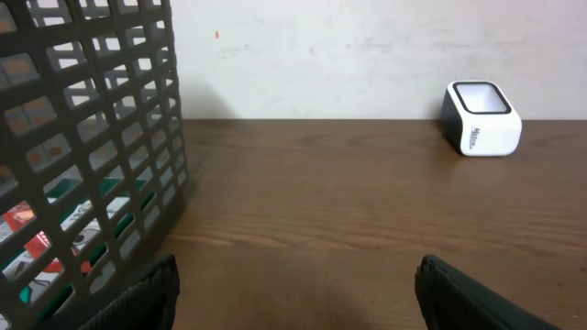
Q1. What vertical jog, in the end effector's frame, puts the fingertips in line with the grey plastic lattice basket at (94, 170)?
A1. down: 2.2 cm

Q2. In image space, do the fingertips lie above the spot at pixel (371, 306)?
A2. yes

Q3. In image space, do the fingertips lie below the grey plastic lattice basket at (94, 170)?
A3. yes

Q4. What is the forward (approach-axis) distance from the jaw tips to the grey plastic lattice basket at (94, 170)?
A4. 11.2 cm

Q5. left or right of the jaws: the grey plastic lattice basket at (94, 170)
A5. left

